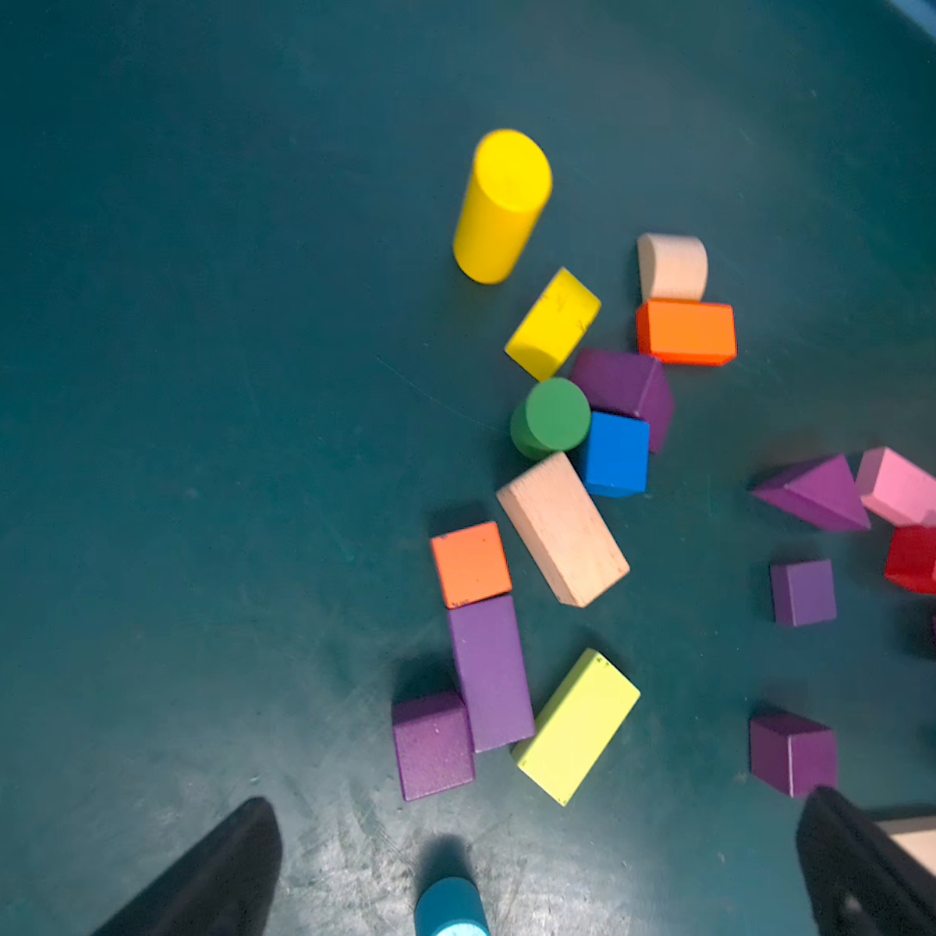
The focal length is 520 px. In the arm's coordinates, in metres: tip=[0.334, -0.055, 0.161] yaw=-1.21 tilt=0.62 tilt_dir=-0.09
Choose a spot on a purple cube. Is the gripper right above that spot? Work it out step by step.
Purple cube: at (432, 746)
Spot straight below the gripper: (436, 656)
Error right in the image ≈ -0.004 m
Error up in the image ≈ -0.027 m
Image right, in the arm's axes = (cos(yaw), sin(yaw)) = (cos(-1.21), sin(-1.21)) = (0.353, -0.936)
Image up, in the arm's axes = (-sin(yaw), cos(yaw)) = (0.936, 0.353)
Move = error right × image right + error up × image up = -0.004 × (0.353, -0.936) + (-0.027) × (0.936, 0.353) = (-0.027, -0.006) m
Target = tip + move = (0.334, -0.055) + (-0.027, -0.006) = (0.307, -0.061) m
Length of the move = √((-0.027)² + (-0.006)²) = 0.028 m
Lined up (within 0.02 m)? 0.028 ≥ 0.02, so no
